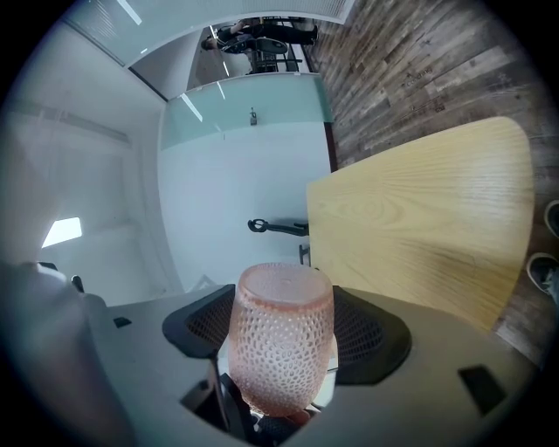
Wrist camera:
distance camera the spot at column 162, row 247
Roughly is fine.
163 cm
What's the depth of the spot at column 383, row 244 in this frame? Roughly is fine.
17 cm
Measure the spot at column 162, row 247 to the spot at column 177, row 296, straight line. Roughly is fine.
92 cm
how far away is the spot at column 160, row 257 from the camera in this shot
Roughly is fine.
167 cm
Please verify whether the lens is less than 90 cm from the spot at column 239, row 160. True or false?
False
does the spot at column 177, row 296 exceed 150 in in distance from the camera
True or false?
False
